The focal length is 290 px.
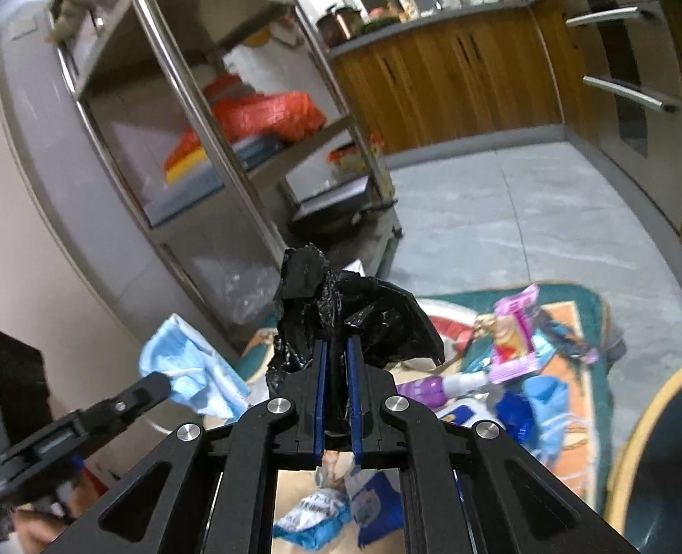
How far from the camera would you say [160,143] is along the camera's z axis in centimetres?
63.5

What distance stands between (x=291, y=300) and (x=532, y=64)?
1.630 metres

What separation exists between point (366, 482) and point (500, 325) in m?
0.188

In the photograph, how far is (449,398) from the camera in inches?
9.24

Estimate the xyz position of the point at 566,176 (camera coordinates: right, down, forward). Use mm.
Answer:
(911, -406, 874)

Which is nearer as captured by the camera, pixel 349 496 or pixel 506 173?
pixel 349 496

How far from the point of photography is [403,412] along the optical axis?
0.242 feet

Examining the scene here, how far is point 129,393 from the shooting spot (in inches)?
5.57

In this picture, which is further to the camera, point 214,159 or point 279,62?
point 279,62

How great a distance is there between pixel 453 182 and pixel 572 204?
0.577 metres

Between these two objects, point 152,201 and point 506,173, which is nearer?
point 152,201

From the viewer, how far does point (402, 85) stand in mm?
1287

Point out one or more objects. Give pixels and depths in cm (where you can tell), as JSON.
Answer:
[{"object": "steel shelf rack", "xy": [185, 103], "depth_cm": 32.5}, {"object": "pale wall", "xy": [19, 189]}, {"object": "grey tiled floor", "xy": [520, 209], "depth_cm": 85.5}]

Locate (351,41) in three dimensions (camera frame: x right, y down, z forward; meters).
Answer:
(0.056, -1.248, 1.182)

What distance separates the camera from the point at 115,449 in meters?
0.419

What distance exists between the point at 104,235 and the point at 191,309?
0.977 ft

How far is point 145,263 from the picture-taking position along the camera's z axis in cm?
59.0

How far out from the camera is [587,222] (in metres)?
0.650
